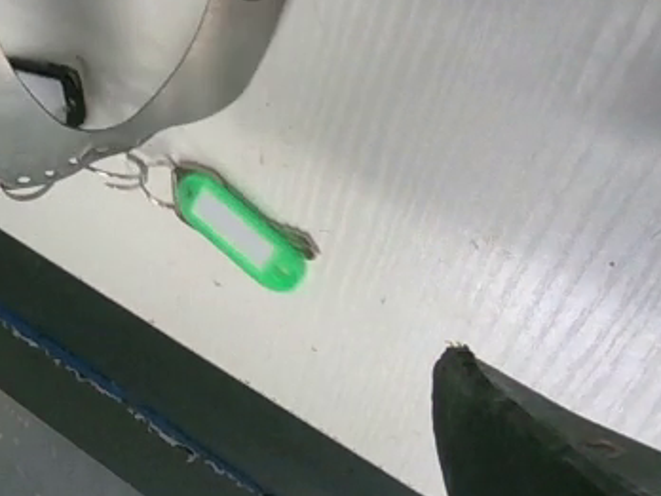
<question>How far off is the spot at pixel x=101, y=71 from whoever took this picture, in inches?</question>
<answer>It's 9.9 in away.</answer>
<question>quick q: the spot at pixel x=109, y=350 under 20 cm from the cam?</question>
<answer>No</answer>
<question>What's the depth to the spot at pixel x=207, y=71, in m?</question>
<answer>Looks like 0.220 m.</answer>
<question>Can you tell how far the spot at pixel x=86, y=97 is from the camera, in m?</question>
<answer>Looks like 0.260 m.</answer>
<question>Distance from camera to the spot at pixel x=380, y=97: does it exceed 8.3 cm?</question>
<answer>Yes</answer>
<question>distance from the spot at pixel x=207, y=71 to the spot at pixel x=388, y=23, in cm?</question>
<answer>Somewhere around 5.3 cm.</answer>
